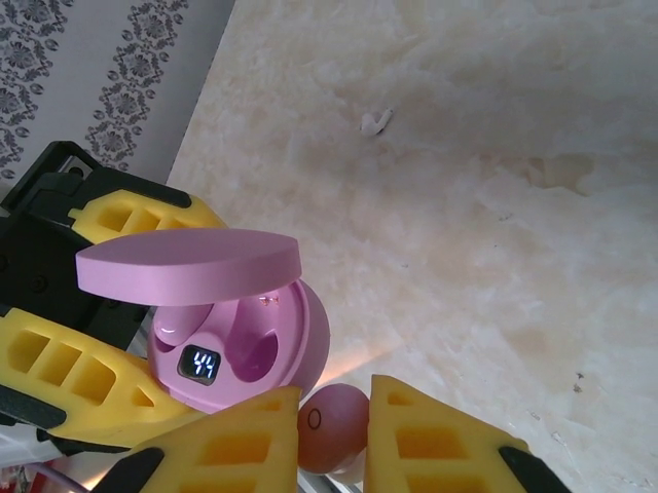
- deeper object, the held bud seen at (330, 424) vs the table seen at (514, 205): The table.
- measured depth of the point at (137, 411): 106 millimetres.
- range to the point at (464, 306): 292 millimetres.
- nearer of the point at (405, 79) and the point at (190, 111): The point at (405, 79).
